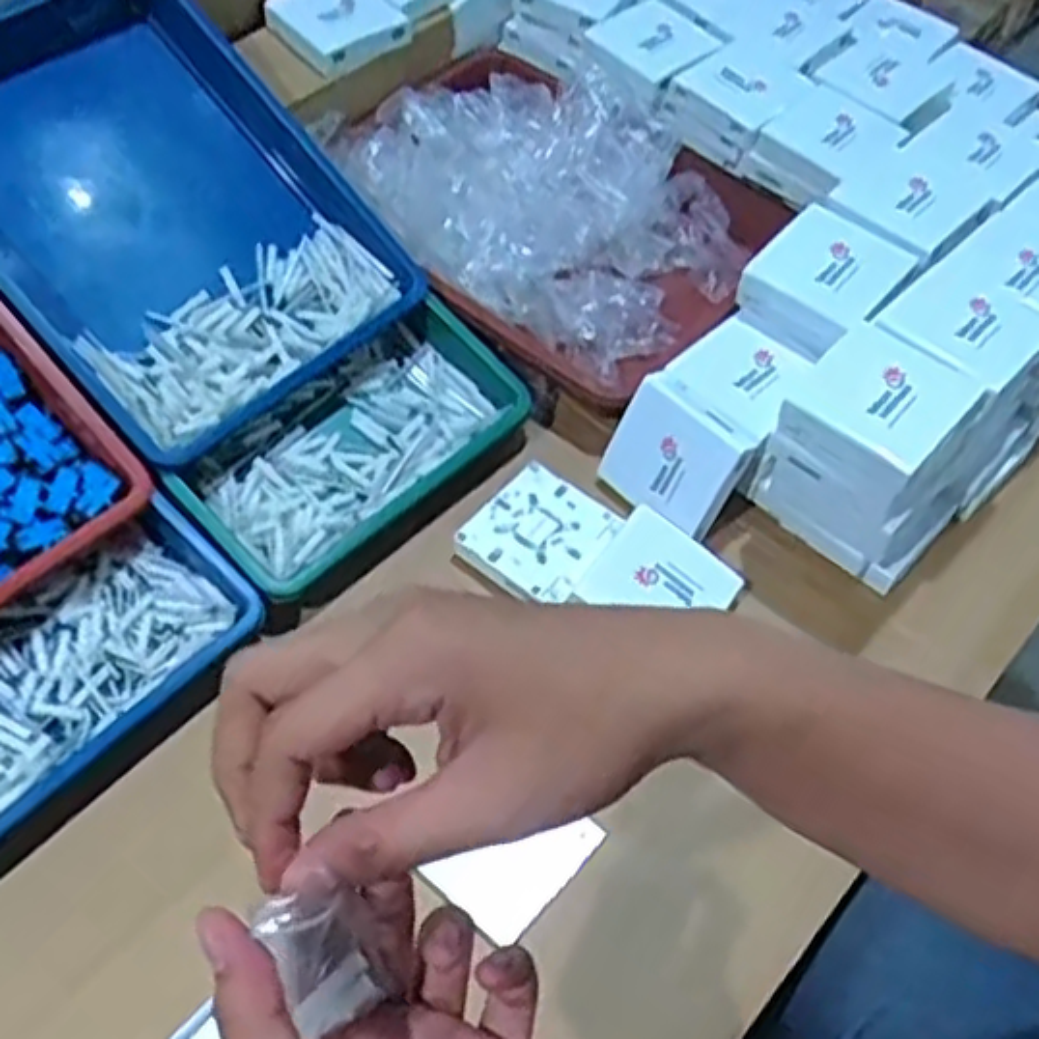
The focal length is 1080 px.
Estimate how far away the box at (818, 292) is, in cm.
73.2
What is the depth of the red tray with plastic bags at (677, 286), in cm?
85.3
